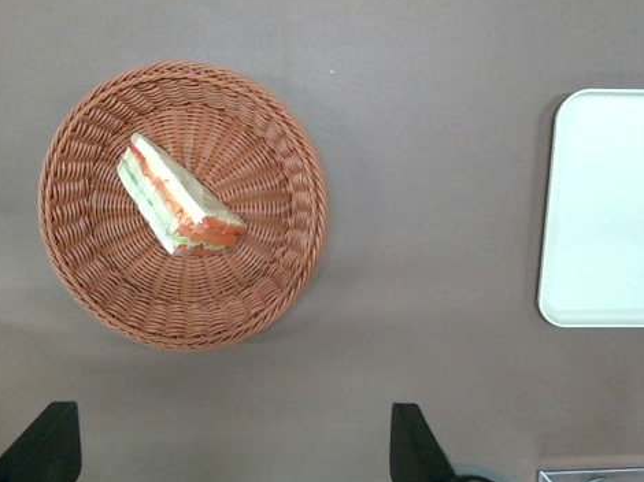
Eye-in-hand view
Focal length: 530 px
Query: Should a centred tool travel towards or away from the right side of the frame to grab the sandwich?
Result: away from
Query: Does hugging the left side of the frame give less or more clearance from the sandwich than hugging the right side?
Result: less
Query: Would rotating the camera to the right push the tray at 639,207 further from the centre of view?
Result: no
